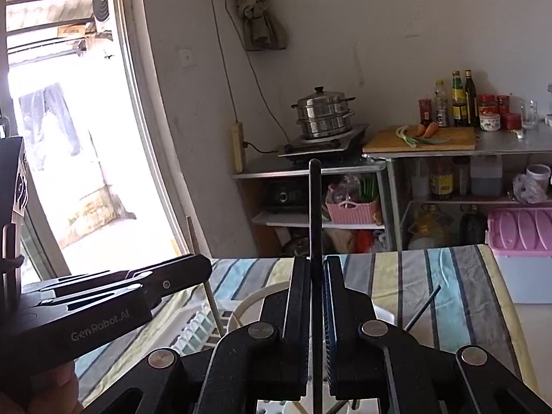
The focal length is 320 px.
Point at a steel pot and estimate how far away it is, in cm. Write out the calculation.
Pixel: (324, 112)
Opposite edges: (297, 112), (353, 112)
Apparent size = 353 - 297 = 56 px
Actual size: about 25.5 cm
Distance from the camera = focal length * actual size / apparent size = 320 * 25.5 / 56 = 145.7 cm
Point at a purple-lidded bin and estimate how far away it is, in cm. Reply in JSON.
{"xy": [547, 251], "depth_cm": 97.6}
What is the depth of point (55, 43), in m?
2.03
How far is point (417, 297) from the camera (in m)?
0.48
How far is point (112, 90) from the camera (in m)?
2.43
